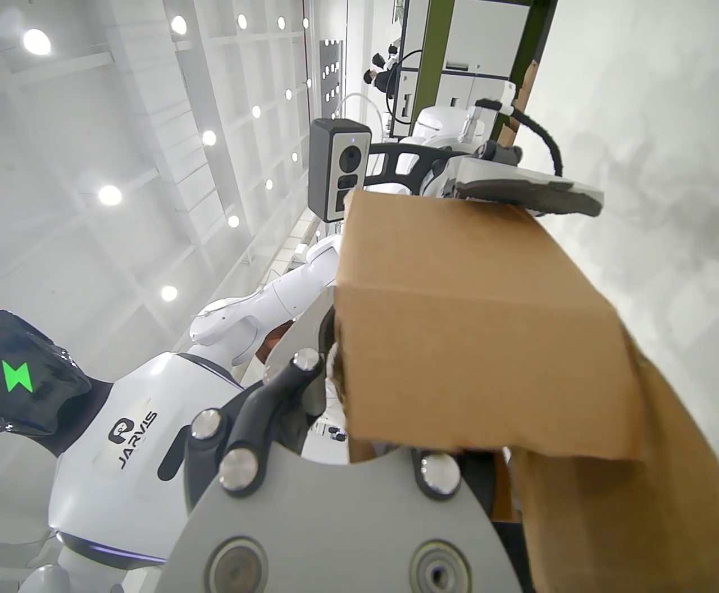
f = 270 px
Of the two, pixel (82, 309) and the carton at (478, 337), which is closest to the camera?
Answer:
The carton at (478, 337) is closest.
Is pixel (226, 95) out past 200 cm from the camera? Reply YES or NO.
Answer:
YES.
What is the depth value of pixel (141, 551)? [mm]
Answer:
That's 287 mm.
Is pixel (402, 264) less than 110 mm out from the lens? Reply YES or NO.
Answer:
YES.
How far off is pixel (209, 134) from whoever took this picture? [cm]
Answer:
The camera is 419.8 cm from pixel (209, 134).
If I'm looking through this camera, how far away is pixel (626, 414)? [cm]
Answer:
Looks like 6.2 cm.
